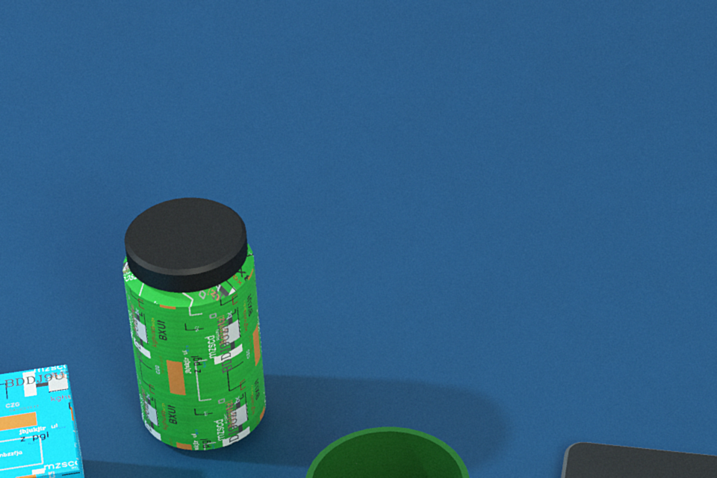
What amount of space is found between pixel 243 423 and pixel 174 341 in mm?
72

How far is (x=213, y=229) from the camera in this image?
1066 millimetres

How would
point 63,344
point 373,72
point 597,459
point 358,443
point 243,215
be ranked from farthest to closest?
1. point 373,72
2. point 243,215
3. point 63,344
4. point 597,459
5. point 358,443

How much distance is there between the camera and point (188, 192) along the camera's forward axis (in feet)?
4.24

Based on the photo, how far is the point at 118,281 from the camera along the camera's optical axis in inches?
48.44

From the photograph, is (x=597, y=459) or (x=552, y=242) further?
(x=552, y=242)

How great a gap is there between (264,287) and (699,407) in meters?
0.26

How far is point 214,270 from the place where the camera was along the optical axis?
1047 mm

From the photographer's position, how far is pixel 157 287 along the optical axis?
105.2 cm

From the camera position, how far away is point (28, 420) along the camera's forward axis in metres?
1.05

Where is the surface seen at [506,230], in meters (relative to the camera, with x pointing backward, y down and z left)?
(-1.255, -0.005, -0.086)

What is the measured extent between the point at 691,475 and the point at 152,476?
274 millimetres

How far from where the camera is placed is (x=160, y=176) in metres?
1.30

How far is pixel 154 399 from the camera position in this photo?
3.619 ft

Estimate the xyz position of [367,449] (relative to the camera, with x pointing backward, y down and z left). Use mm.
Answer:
(-998, 97, -4)

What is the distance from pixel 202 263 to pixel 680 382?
27.6cm

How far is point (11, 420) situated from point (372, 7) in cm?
49.6

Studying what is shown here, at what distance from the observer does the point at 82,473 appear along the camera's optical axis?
1080mm

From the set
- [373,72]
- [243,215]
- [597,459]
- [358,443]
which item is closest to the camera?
[358,443]

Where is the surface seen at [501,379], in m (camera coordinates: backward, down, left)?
(-1.157, 0.075, -0.077)

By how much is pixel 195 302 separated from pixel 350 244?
0.21 meters

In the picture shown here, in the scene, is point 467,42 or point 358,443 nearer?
point 358,443

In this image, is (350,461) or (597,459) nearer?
(350,461)
